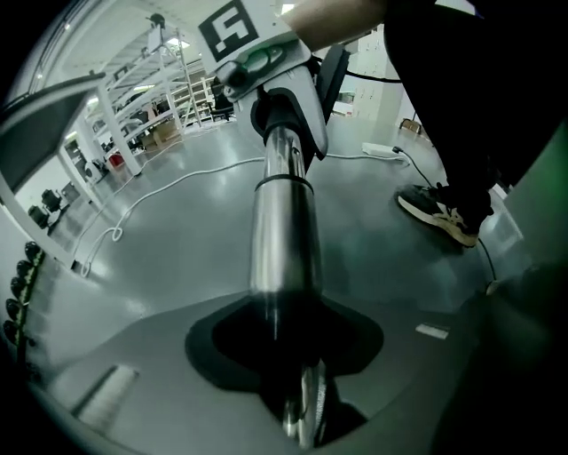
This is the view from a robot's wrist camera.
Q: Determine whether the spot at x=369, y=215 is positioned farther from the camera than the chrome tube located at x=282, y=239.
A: yes
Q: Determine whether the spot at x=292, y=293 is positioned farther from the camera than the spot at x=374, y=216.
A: no
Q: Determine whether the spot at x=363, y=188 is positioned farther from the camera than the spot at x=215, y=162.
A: no
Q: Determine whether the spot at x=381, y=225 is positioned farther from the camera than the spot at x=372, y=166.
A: no
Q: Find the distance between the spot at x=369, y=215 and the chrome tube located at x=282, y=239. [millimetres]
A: 288 millimeters
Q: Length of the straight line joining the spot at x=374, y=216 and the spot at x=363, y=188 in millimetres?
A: 112 millimeters
